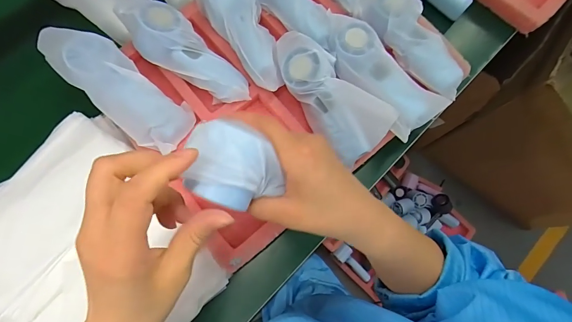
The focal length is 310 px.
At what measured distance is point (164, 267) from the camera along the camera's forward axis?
8.11 inches

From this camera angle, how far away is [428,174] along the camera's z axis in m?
1.214

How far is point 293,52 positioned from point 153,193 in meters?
0.275

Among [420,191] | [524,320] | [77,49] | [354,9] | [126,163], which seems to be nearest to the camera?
[126,163]

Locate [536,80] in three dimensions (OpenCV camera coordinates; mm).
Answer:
(560, -179, 702)

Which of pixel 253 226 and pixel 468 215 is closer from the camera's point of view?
pixel 253 226

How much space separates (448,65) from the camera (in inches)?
16.20

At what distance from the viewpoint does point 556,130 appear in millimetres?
652

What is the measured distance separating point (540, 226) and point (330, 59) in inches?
43.98

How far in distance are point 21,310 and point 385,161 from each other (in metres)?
0.483

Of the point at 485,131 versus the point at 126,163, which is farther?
the point at 485,131

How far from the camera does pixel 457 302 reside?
0.852 feet

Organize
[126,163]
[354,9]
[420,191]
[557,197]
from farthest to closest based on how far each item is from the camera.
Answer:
1. [420,191]
2. [557,197]
3. [354,9]
4. [126,163]

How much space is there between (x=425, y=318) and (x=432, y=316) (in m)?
0.011

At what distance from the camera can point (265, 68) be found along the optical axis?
389 mm

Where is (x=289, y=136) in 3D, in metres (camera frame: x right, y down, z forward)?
(0.003, -0.019, 0.239)

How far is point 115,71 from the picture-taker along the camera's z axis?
1.226ft

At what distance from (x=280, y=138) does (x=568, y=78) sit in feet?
3.563

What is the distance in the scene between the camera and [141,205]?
0.174 metres

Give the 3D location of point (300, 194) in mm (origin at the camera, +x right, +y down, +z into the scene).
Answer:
(11, 26, 245)

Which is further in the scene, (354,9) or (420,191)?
(420,191)

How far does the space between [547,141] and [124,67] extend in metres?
0.834

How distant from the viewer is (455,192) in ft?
3.783
